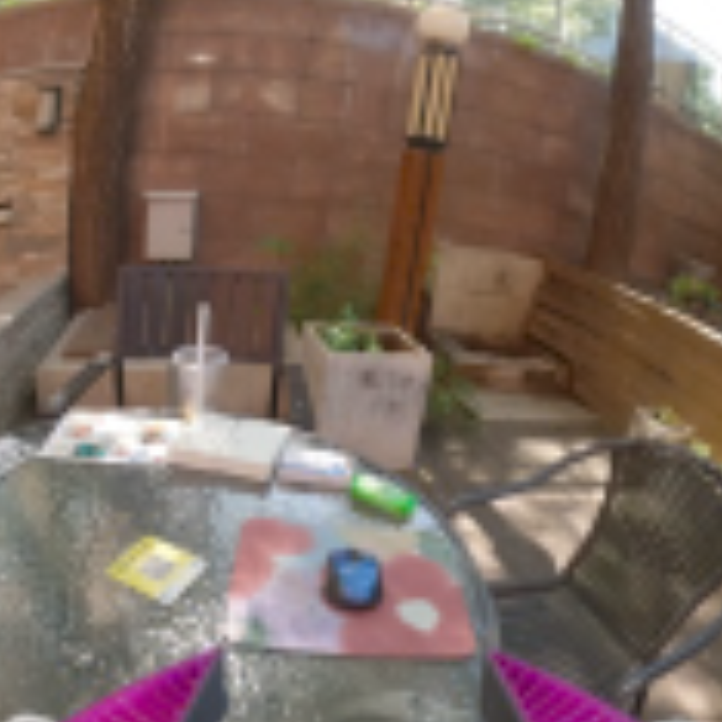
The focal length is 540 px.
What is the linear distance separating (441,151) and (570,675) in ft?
7.100

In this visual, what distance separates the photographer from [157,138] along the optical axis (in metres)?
3.124

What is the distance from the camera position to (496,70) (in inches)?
135.31

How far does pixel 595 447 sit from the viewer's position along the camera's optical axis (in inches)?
42.55

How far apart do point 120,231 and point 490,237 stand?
2.594 m

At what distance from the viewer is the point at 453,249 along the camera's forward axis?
3.621 m

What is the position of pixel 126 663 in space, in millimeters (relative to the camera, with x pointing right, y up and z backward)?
(-214, -263, -397)

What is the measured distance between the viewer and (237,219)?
345.7 cm

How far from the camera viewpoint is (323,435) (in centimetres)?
208.4

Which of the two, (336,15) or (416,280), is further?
(336,15)

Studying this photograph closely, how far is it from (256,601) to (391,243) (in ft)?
7.136

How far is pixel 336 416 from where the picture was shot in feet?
6.777

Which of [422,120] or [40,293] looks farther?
[40,293]

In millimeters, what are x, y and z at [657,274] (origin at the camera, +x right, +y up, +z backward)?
(2615, 879, -4272)

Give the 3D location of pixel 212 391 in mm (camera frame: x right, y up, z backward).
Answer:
(-238, -45, -850)

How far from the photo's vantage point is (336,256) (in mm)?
3611

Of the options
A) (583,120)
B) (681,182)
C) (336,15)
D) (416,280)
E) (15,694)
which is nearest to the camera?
(15,694)

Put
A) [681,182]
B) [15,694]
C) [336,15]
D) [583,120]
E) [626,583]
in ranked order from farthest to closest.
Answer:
[681,182] → [583,120] → [336,15] → [626,583] → [15,694]

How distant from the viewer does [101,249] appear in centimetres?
301.1

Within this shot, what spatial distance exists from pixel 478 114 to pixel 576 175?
960 mm

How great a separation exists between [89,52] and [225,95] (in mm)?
972

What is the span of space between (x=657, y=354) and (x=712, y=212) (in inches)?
106.41
